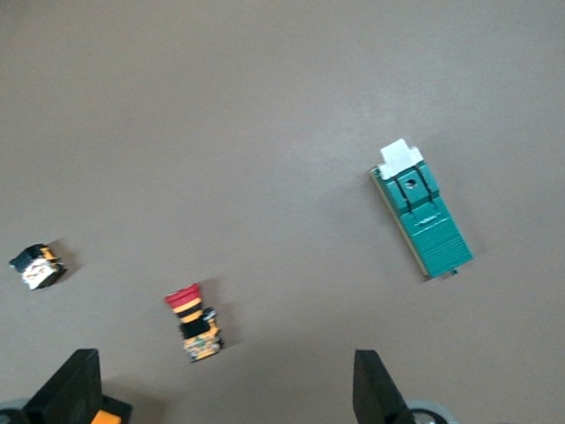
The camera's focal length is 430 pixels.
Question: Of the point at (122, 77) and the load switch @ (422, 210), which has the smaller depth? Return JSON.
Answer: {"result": "load switch @ (422, 210)"}

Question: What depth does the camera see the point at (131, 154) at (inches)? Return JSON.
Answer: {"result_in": 18.9}

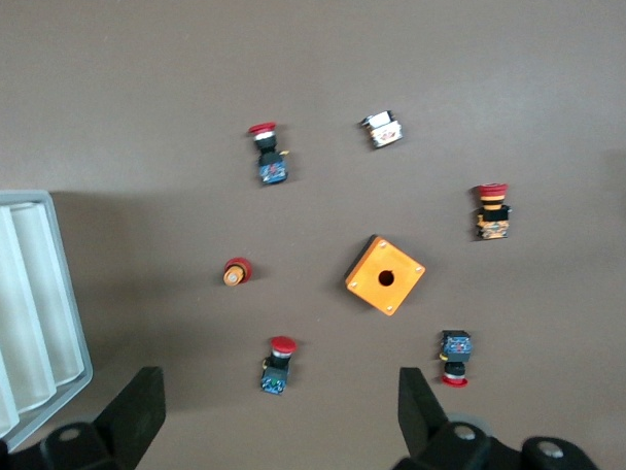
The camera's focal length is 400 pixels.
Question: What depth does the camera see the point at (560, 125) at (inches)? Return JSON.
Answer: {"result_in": 21.9}

